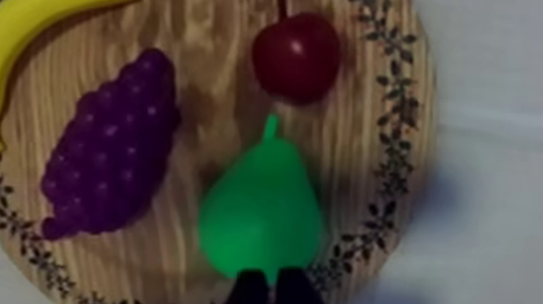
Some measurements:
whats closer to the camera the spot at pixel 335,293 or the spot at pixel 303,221 spot at pixel 303,221
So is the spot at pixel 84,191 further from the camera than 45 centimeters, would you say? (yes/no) No.
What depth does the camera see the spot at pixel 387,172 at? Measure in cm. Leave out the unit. 32.7
